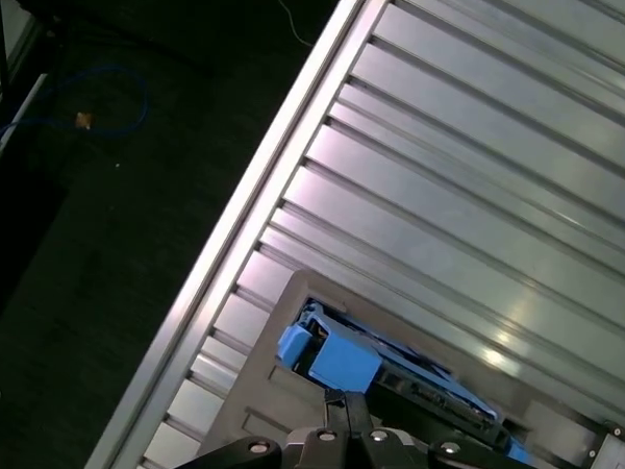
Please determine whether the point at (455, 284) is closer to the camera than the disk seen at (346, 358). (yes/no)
No
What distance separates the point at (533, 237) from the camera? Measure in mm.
I'd say 338 mm.
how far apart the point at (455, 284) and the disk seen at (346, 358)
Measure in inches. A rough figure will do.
About 7 in, straight-line.
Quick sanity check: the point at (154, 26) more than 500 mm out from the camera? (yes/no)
Yes
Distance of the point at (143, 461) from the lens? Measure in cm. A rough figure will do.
I'd say 33 cm.
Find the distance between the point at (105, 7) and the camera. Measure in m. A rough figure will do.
Looks like 1.20 m.
